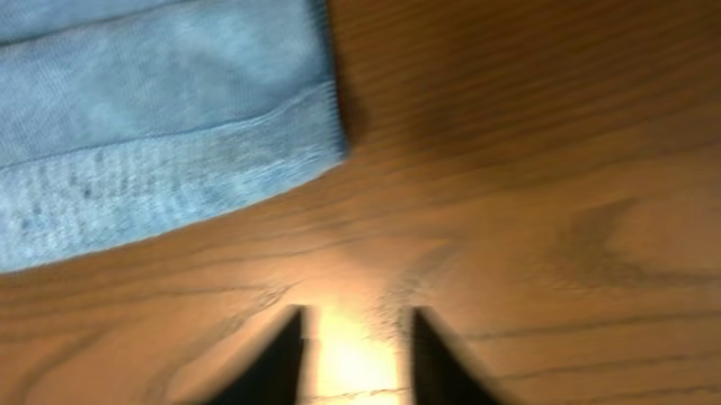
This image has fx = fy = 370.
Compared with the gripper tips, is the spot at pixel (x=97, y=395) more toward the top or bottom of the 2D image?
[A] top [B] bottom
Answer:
B
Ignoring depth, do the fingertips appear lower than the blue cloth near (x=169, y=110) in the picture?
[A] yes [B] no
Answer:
A
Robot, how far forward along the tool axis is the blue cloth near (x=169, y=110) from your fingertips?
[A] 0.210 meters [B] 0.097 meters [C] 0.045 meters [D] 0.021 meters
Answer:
B
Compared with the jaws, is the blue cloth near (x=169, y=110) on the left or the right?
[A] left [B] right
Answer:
A
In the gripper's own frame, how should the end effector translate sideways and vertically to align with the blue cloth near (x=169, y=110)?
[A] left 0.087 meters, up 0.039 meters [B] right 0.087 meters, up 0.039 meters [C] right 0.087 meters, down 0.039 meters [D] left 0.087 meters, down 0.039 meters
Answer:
A
